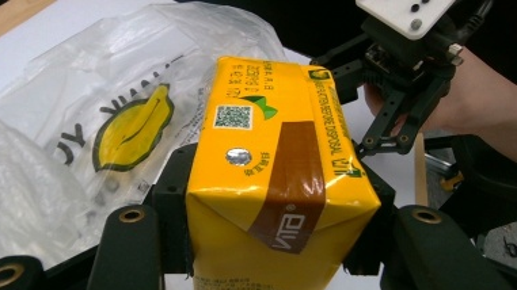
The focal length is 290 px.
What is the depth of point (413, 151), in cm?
38.6
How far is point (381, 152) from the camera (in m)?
0.217
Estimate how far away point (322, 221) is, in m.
0.069
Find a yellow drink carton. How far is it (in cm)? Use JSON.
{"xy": [274, 197], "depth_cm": 6.6}
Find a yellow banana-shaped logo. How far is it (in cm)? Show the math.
Position in the image: (132, 128)
Edges: (95, 166), (172, 100)
Size in pixels = √((172 - 95)² + (166 - 100)²) = 101 px
Actual size ≈ 10.2 cm
Distance from the camera = focal length × actual size / size in pixels = 290 × 10.2 / 101 = 29.3 cm
